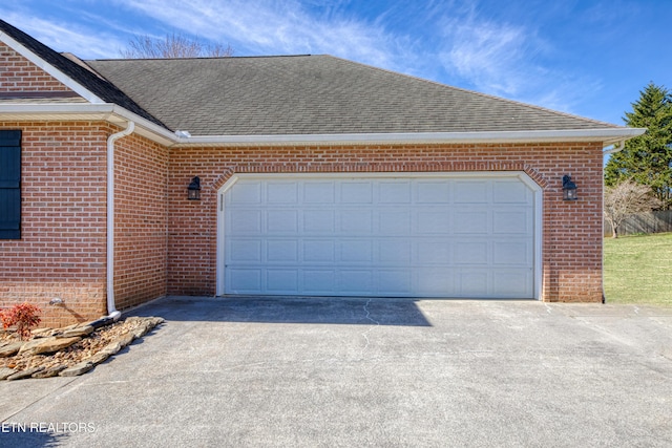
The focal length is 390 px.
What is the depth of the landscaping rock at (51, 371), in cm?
397.7
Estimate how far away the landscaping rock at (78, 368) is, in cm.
400.8
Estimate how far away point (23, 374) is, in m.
3.949
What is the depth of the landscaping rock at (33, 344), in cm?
465.6
